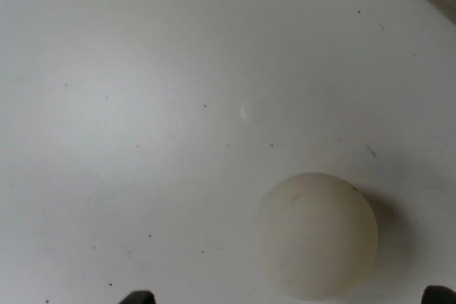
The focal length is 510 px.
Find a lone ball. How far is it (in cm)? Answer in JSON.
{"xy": [317, 235], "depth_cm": 15.0}
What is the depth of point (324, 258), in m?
0.150
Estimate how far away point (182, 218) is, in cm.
19.7
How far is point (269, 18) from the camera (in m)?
0.194
